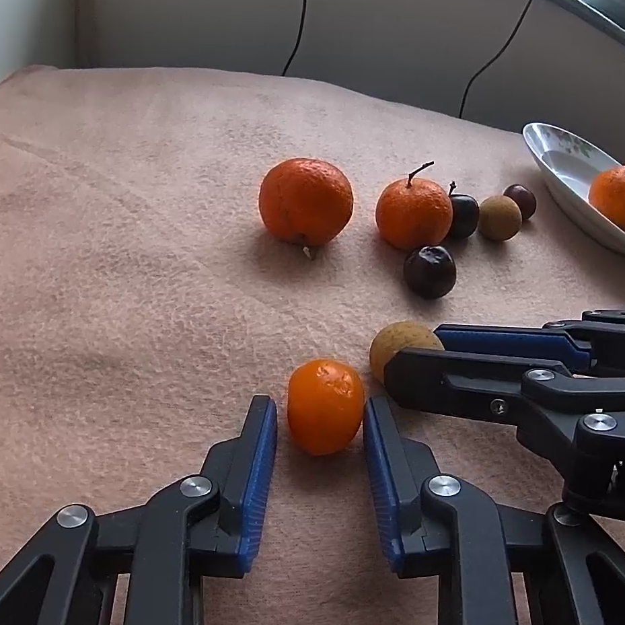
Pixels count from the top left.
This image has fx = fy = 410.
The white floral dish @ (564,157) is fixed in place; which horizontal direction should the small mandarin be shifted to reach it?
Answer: right
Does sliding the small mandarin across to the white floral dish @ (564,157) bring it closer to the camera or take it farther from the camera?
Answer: farther
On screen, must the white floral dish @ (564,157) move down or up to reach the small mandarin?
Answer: down
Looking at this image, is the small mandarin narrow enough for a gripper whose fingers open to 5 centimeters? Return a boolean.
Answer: True
